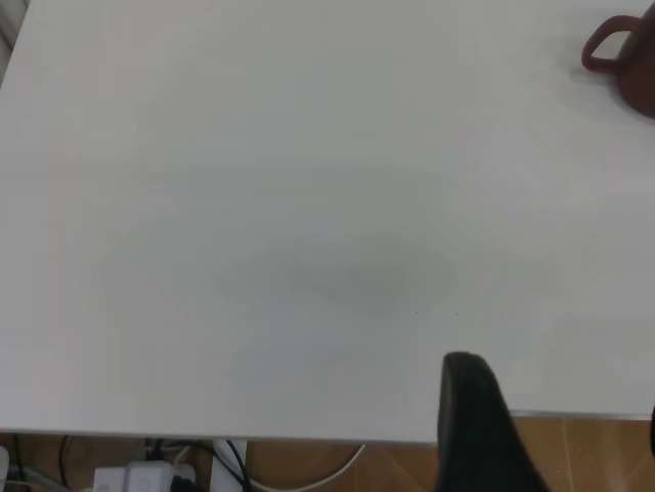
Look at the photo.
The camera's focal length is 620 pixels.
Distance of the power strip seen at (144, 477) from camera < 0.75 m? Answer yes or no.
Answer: No
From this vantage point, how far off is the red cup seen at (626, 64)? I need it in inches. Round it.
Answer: Around 22 in
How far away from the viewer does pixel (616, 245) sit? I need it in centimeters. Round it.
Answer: Around 51 cm
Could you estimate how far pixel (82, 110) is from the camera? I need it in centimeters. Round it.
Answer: Around 56 cm
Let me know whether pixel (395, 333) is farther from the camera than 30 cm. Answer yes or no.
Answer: Yes
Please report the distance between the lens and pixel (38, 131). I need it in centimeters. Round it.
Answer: Around 55 cm
